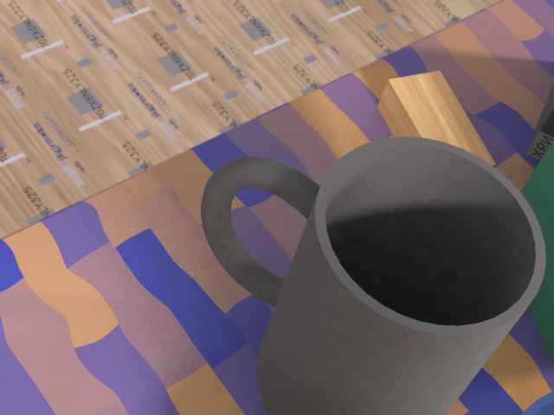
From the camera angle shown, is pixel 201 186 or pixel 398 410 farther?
pixel 201 186

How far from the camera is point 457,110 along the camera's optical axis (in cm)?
43.2

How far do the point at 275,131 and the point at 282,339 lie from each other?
0.126 m

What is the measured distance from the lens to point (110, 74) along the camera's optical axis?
5.301ft

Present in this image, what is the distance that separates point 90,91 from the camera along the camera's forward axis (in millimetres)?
1589

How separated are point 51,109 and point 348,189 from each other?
50.88 inches

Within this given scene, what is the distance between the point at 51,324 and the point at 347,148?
14.4 centimetres

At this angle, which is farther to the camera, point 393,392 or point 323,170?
point 323,170

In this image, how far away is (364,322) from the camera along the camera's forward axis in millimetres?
282

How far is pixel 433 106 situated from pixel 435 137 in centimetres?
1.7

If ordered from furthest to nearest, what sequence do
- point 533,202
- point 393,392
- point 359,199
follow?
point 533,202 > point 359,199 > point 393,392

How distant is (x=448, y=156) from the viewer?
315 mm

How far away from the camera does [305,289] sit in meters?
0.301

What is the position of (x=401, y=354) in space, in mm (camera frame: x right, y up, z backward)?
(34, -40, -286)

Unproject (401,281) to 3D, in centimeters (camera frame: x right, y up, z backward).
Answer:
(4.4, -2.6, -36.9)

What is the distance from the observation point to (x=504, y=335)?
0.296m

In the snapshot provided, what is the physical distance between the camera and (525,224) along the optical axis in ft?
1.003

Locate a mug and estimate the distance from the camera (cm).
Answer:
(402, 253), 35.8 cm
